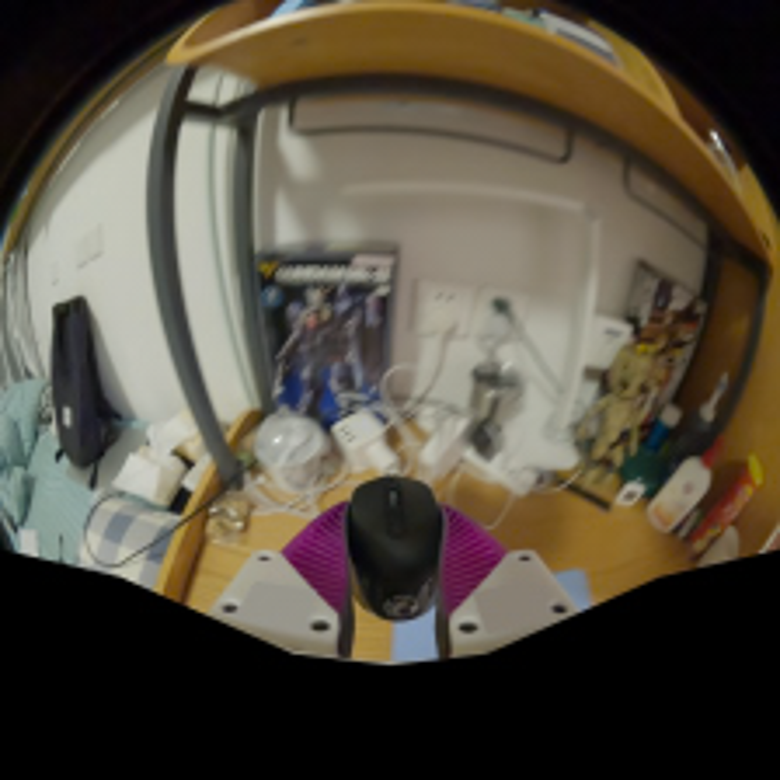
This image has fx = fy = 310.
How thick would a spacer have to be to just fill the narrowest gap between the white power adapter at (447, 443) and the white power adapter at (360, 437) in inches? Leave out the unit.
1
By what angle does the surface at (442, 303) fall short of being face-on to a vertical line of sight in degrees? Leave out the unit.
84
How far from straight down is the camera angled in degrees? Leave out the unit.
53
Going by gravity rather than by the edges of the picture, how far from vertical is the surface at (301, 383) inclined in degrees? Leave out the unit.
2
